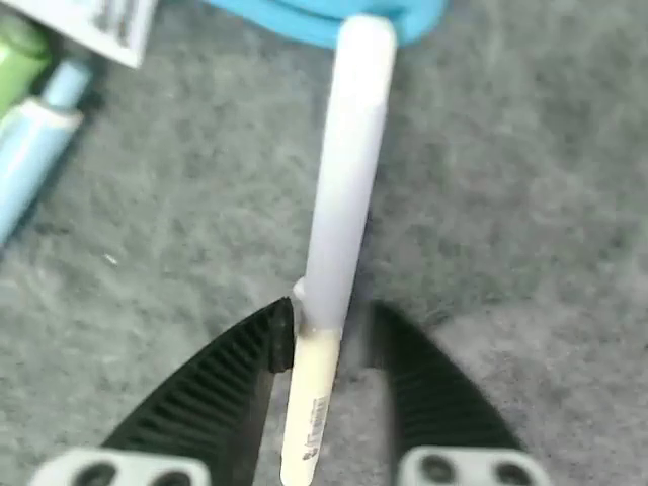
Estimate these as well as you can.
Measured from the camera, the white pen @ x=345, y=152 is 3.9 inches away.
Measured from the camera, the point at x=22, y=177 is 4.5 inches away.
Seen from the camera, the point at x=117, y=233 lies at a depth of 5.1 inches.
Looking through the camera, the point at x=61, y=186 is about 4.8 inches away.
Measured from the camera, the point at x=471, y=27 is 3.8 inches away.
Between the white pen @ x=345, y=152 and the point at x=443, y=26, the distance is 1.3 inches.
